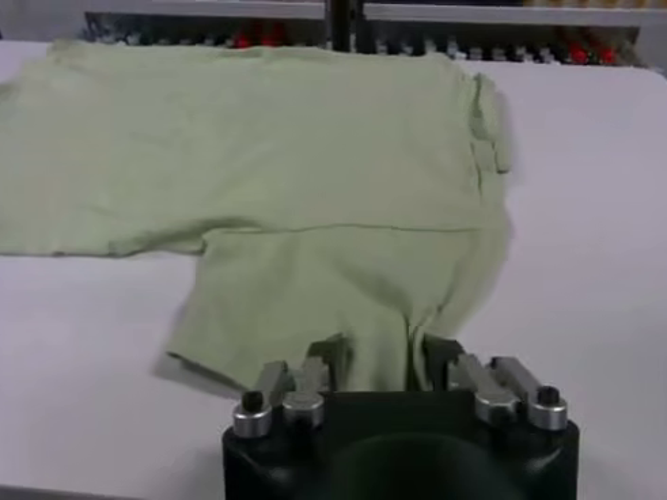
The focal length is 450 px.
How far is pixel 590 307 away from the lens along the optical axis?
25.8 cm

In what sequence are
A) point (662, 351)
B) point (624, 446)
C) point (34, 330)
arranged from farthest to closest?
point (34, 330) > point (662, 351) > point (624, 446)

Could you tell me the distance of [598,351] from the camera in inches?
9.29

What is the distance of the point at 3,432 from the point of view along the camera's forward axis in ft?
0.727

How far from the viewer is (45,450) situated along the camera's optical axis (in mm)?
214

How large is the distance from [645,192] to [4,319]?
451 mm

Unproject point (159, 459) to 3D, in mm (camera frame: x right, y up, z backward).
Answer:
(-77, -94, -207)

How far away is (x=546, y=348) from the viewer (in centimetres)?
23.9

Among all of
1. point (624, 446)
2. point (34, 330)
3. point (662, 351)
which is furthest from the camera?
point (34, 330)

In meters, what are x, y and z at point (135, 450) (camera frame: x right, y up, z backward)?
(-0.089, -0.091, -0.211)

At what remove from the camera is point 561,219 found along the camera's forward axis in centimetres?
32.0

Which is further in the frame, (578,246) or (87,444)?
(578,246)

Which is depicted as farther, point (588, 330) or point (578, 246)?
point (578, 246)

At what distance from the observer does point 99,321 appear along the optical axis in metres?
0.269

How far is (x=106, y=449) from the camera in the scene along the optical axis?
0.696ft

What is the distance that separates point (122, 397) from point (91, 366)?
0.030 meters

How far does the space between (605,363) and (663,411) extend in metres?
0.034

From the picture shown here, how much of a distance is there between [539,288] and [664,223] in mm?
130

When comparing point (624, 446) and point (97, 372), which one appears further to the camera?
point (97, 372)

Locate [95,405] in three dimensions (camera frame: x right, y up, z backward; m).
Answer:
(-0.115, -0.076, -0.229)

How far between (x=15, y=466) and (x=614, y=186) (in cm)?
41.9

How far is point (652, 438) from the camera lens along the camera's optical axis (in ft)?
0.653

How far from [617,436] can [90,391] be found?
25.9cm
